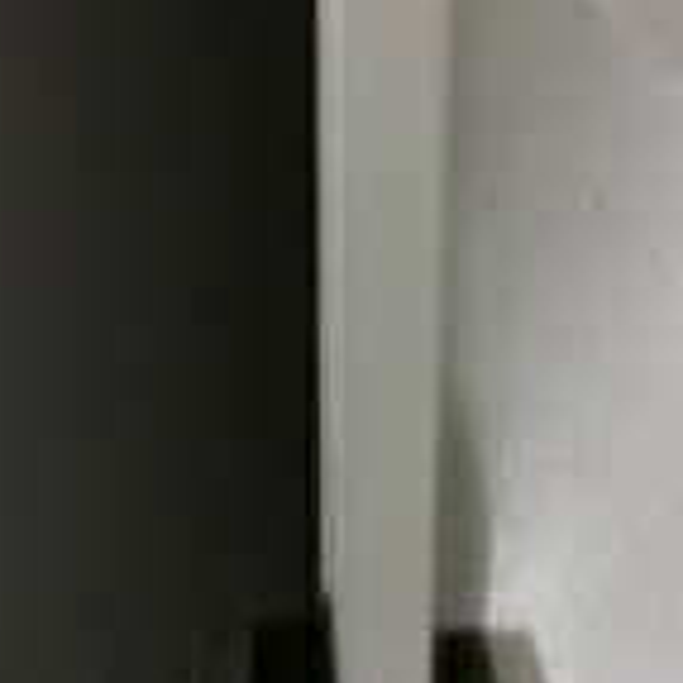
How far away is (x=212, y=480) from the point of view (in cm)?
11.7

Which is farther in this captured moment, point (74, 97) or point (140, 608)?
point (140, 608)

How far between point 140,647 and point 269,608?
0.022 metres

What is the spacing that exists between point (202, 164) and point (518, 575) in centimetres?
6.4

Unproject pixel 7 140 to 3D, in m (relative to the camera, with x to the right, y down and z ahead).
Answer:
(-0.047, -0.016, 0.105)

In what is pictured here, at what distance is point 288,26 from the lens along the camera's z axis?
100mm

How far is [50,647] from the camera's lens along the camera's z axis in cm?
12.7

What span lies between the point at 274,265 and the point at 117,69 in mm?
27

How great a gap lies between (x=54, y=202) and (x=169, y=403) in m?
0.024

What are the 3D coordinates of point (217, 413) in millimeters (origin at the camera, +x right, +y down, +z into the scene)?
(-19, 6, 114)

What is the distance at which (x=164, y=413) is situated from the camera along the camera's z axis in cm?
11.5

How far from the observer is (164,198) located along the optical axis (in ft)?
0.348

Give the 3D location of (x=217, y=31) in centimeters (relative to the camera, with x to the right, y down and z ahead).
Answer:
(-1.7, -2.4, 10.0)

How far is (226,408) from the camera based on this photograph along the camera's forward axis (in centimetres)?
11.4

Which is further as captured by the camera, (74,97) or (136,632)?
(136,632)

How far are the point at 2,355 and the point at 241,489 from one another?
0.038 meters

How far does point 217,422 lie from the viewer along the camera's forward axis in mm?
115

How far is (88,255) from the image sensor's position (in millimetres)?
109

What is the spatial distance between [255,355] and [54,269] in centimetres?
3.0

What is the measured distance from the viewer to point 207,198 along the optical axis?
0.106 meters
